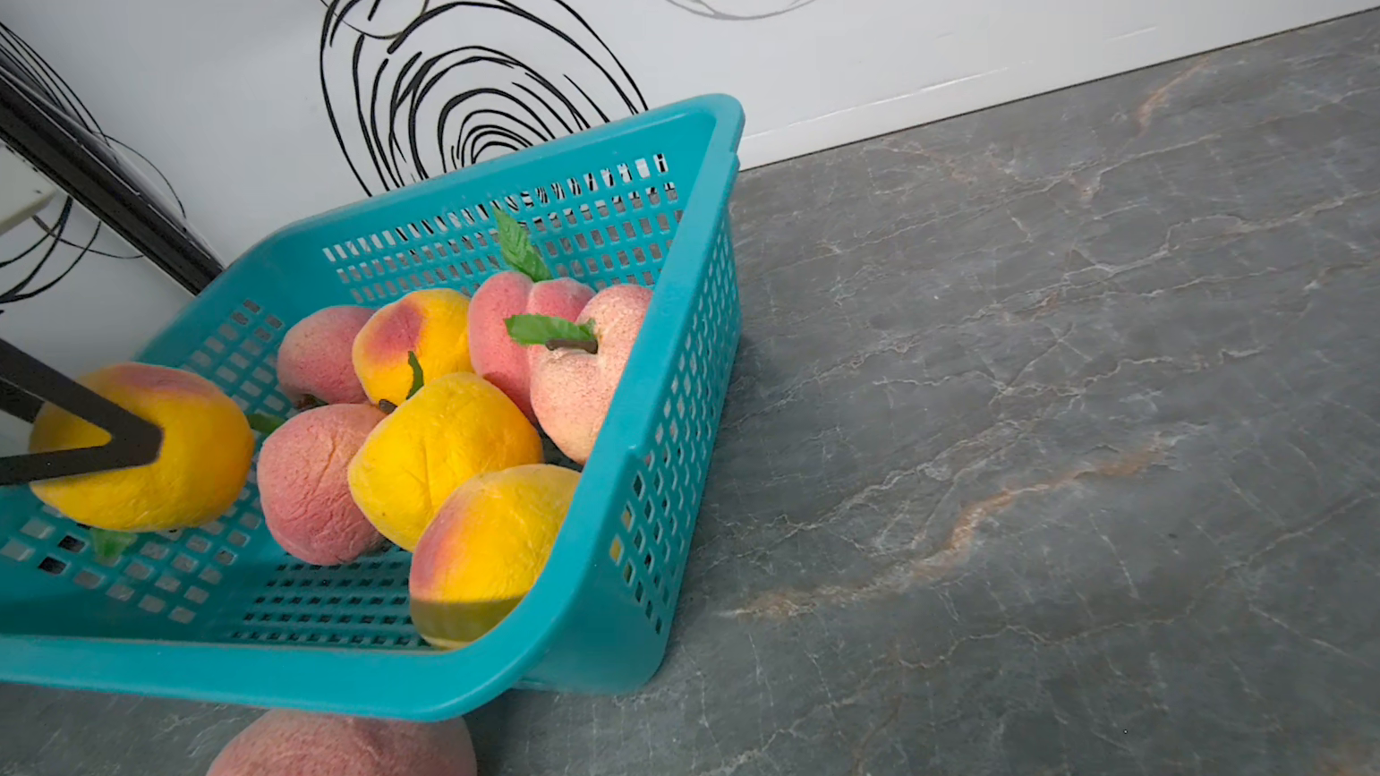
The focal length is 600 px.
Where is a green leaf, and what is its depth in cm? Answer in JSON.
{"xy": [522, 253], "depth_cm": 31.5}
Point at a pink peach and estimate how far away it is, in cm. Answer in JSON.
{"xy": [319, 525], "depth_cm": 28.5}
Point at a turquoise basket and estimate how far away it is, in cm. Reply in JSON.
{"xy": [211, 618], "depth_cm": 32.7}
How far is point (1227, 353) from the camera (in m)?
0.236
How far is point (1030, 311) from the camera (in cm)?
28.2
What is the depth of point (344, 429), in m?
0.298
